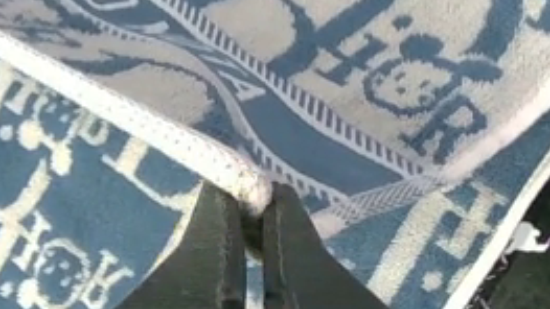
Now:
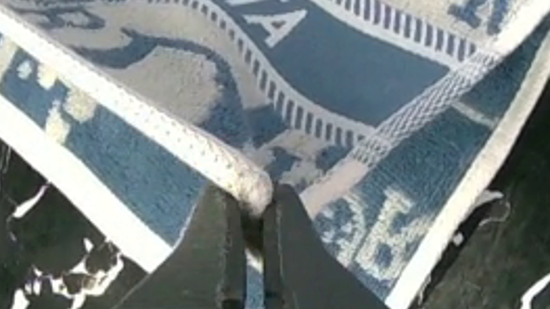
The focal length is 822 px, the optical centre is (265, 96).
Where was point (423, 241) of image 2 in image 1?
out of view
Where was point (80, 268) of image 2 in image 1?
out of view
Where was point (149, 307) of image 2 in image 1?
on the gripper
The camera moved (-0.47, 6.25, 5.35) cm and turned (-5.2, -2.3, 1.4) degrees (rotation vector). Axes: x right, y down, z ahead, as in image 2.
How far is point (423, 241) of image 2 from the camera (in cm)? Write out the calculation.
In image 1: out of view, so can't triangulate
Depth ≈ 22.7 cm
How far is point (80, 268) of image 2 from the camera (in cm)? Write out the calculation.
In image 1: out of view, so can't triangulate
Depth ≈ 29.0 cm
